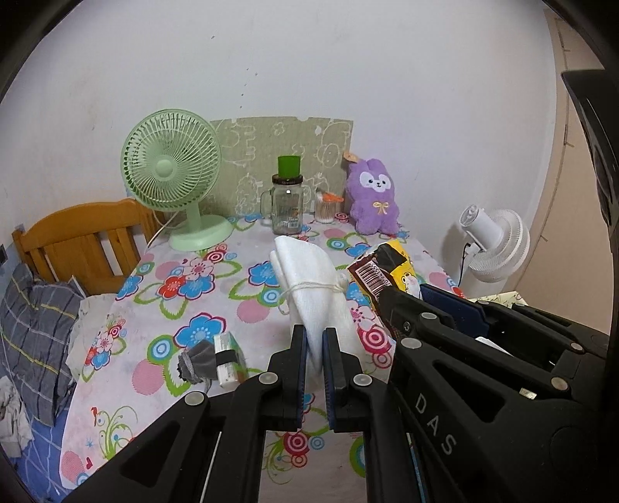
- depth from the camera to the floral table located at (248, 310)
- 369 millimetres
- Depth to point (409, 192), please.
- 708 millimetres
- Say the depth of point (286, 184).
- 500 millimetres
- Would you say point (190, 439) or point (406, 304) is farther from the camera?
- Point (406, 304)
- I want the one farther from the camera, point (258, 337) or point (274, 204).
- Point (274, 204)
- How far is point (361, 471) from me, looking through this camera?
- 180 millimetres
